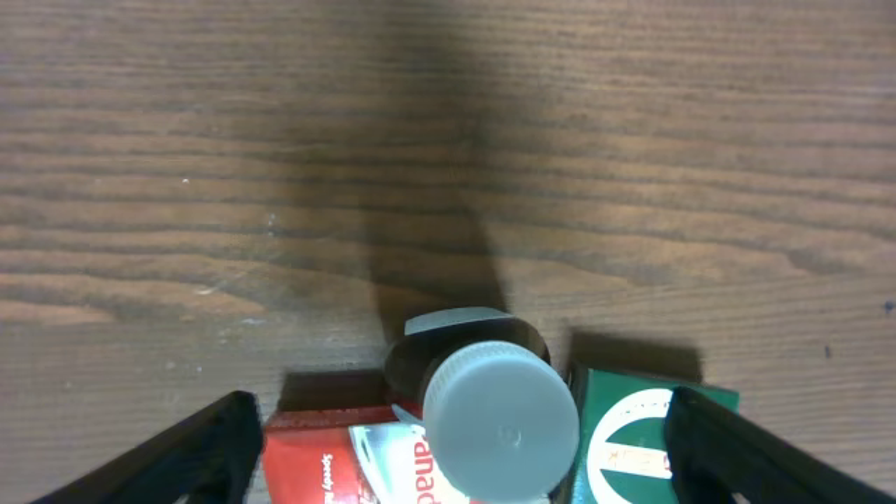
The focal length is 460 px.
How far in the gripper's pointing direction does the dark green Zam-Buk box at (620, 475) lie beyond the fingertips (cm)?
5 centimetres
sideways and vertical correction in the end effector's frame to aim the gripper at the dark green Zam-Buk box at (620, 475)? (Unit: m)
0.07 metres to the right; 0.08 metres down
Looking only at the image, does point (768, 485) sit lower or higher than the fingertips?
lower
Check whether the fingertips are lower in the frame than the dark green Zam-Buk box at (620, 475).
no
